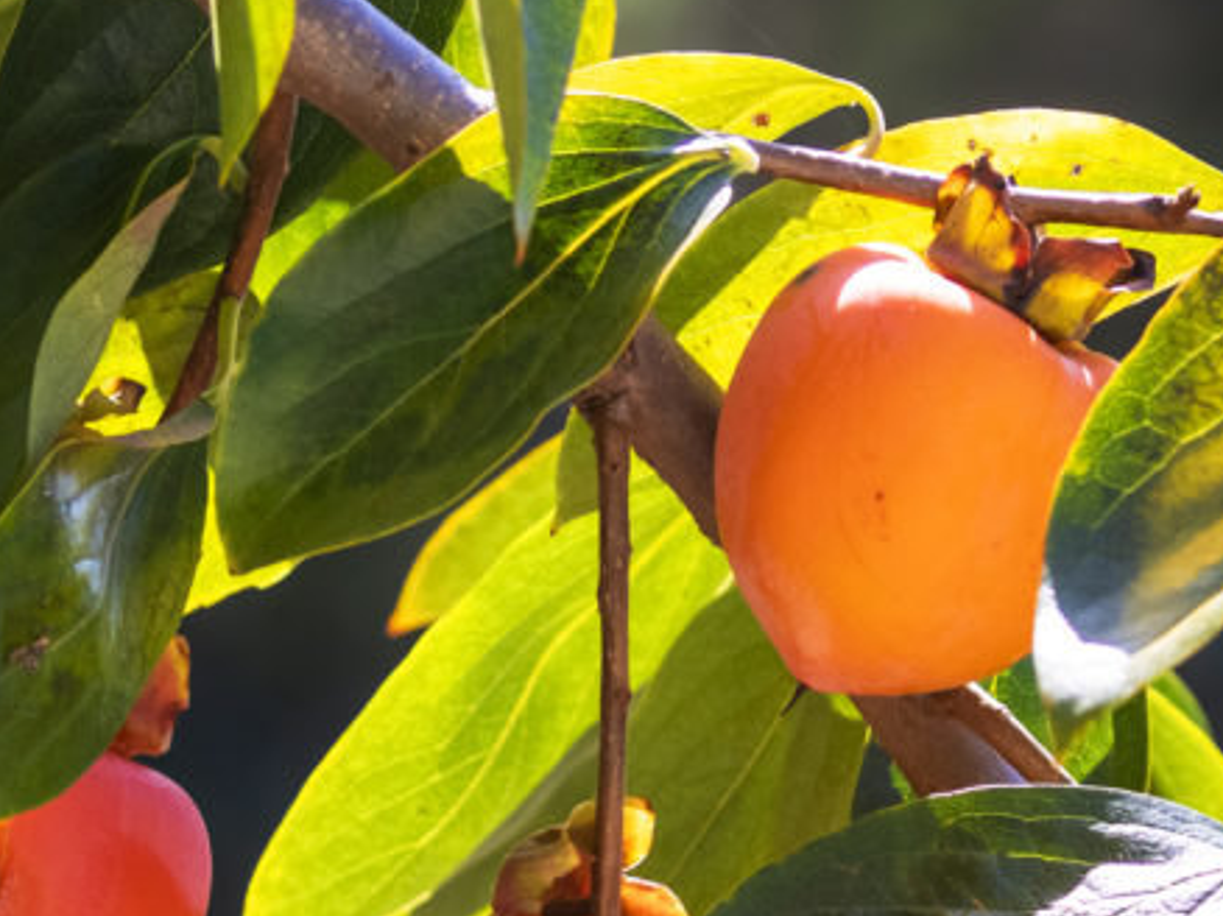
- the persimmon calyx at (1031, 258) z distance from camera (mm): 645
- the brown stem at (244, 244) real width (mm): 4
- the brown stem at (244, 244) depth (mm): 611
